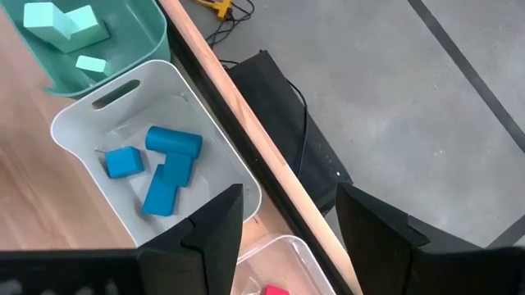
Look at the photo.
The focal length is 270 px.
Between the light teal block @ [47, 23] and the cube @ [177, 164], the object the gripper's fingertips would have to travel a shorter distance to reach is the cube.
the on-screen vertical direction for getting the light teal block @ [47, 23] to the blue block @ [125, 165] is down
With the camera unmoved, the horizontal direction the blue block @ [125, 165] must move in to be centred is right.
